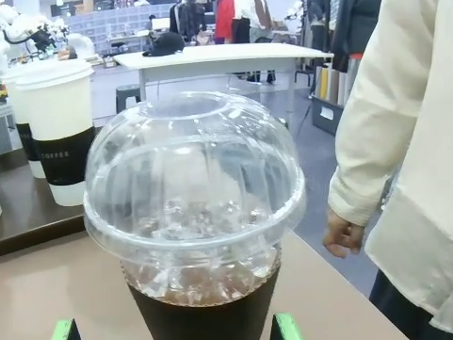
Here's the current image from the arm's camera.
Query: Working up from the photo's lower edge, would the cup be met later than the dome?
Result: yes
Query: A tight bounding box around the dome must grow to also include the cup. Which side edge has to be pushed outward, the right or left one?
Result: left
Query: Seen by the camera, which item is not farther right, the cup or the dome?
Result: the cup
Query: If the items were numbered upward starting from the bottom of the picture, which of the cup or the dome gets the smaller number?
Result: the dome
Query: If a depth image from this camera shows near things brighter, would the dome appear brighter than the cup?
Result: yes
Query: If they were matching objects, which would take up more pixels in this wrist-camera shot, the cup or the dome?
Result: the dome
